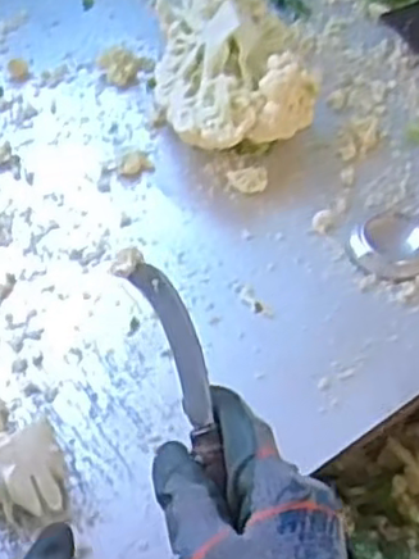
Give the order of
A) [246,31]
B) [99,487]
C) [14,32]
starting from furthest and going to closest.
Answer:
[14,32]
[246,31]
[99,487]

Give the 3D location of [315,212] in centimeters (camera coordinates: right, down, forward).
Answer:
(7.9, -5.0, 64.4)

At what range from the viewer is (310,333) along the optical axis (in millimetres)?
588

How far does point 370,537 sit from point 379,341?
5.18 inches

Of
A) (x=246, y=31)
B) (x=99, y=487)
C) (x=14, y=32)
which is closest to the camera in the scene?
(x=99, y=487)

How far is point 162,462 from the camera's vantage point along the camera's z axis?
0.384 metres

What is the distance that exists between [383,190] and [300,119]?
8.3cm

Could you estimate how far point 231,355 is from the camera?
57.6 centimetres

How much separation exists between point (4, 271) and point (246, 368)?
19.4 cm

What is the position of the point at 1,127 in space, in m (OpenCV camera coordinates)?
(-0.173, -0.126, 0.691)

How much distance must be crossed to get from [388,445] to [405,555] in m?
0.081

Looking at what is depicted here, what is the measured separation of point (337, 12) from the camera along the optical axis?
0.763 metres

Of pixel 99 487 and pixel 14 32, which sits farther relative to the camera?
pixel 14 32

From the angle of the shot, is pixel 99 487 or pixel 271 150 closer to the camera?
pixel 99 487

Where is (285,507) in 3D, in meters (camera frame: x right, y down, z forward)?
(0.031, 0.095, 0.350)

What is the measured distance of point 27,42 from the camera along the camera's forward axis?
74.8cm

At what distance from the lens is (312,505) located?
35.4 centimetres

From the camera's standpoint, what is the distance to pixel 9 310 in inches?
23.38

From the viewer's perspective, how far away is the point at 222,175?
26.16 inches

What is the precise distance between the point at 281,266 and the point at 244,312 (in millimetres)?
48

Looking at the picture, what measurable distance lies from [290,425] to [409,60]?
34.4cm

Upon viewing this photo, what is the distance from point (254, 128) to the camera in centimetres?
63.5
